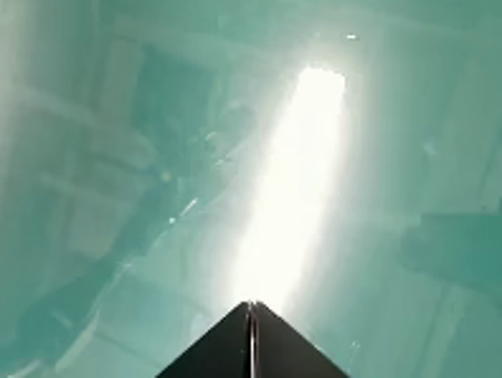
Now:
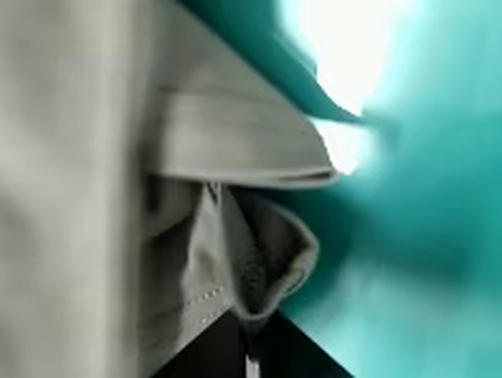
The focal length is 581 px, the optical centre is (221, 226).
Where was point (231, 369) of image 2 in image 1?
on the gripper
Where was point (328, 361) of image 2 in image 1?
on the gripper
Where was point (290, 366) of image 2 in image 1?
on the gripper
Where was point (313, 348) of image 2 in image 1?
on the gripper
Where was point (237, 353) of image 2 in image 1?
on the gripper
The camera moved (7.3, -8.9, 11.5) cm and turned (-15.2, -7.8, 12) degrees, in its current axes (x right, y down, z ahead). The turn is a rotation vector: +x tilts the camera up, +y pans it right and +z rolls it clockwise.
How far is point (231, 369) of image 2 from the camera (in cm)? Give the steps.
Match in image 1: it moves with the camera, so can't triangulate
Estimated depth ~ 12.3 cm
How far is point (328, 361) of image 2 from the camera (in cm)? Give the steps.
Match in image 1: it moves with the camera, so can't triangulate
Estimated depth ~ 12.2 cm
